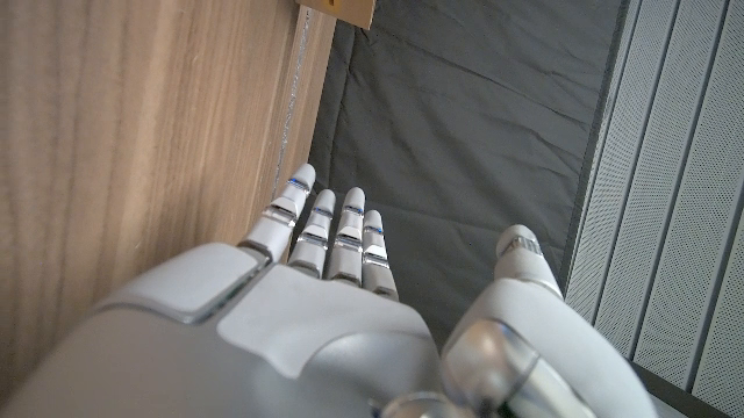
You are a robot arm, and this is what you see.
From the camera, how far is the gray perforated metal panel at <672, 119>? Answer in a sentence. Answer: The gray perforated metal panel at <672, 119> appears at a camera distance of 1.25 metres.
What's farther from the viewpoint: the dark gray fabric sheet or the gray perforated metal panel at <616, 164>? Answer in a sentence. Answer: Given the dark gray fabric sheet and the gray perforated metal panel at <616, 164>, the farther one from the lens is the gray perforated metal panel.
